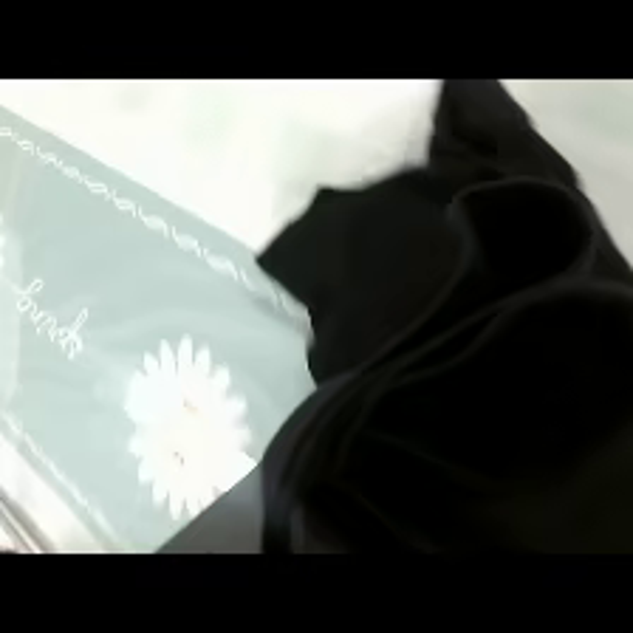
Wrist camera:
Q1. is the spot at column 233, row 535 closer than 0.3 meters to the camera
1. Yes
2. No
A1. 1.

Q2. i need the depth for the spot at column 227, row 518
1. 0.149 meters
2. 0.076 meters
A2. 1.

